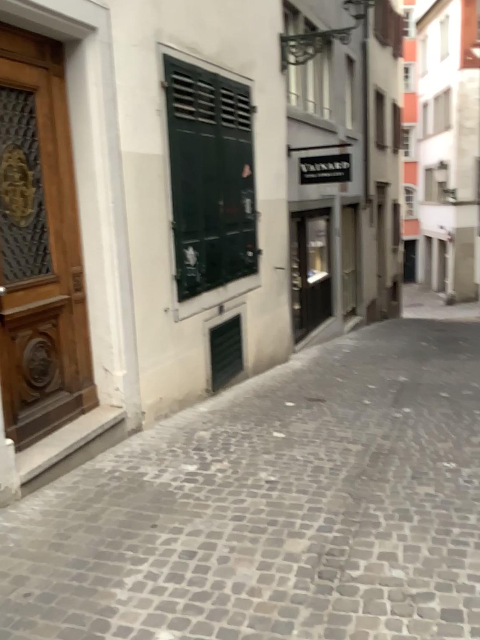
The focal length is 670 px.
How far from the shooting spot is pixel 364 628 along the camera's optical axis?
8.14 ft

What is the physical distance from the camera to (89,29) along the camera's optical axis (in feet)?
14.5

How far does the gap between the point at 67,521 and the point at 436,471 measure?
220 cm

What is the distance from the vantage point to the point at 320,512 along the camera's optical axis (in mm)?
3539

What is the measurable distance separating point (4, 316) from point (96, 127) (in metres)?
1.52

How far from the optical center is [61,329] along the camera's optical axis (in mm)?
4586

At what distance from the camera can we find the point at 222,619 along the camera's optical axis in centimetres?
260

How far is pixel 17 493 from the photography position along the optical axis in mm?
3747

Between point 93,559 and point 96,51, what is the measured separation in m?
3.31

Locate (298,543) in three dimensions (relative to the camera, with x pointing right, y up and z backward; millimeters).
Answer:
(279, -1073, -3181)

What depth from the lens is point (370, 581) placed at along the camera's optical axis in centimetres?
280

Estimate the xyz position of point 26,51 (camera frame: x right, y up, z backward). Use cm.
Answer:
(-133, 167, -417)

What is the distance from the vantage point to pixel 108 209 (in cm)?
472

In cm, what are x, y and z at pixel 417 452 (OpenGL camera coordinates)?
(120, -89, -447)

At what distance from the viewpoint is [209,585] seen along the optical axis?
9.31 feet
